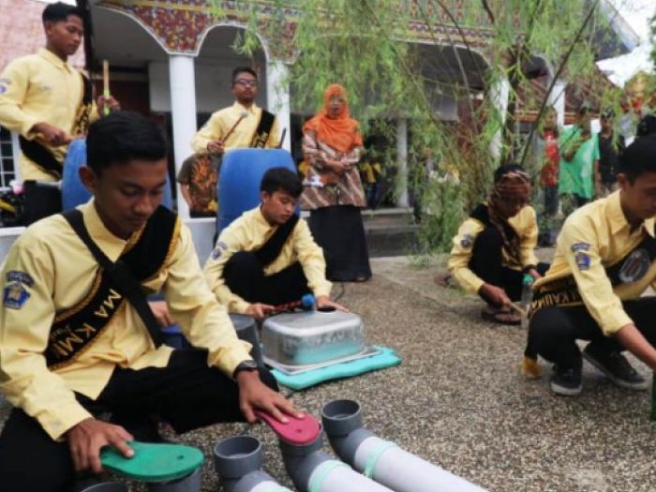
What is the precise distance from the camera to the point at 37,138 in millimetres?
3485

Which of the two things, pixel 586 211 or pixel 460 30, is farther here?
pixel 460 30

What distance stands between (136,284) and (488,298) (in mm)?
2487

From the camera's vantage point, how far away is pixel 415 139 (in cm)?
568

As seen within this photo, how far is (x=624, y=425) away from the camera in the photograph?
7.51ft

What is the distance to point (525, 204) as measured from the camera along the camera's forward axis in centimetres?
414

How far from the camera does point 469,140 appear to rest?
201 inches

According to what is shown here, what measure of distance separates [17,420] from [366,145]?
296 inches

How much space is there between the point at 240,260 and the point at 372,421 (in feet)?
4.50

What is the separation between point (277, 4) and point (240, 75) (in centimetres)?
59

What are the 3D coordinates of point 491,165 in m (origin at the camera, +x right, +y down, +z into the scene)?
(1.30, -0.63, 4.94)

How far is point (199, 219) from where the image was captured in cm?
543

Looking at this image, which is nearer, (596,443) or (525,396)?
(596,443)

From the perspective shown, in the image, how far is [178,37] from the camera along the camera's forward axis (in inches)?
329

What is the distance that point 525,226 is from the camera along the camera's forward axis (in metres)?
4.14

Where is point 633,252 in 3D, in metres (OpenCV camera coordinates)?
(1.25, 0.03, 2.49)

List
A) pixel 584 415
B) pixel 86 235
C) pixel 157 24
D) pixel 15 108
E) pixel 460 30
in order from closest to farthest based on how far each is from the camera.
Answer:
pixel 86 235
pixel 584 415
pixel 15 108
pixel 460 30
pixel 157 24

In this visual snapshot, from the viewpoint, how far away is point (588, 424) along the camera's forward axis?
2313 millimetres

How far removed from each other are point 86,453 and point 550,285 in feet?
6.72

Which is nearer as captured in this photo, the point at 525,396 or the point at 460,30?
the point at 525,396

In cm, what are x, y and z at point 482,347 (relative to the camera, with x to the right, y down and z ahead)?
(86, 57, 342)

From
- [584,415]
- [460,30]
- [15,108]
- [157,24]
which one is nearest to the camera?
[584,415]

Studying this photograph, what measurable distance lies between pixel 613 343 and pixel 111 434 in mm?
2167
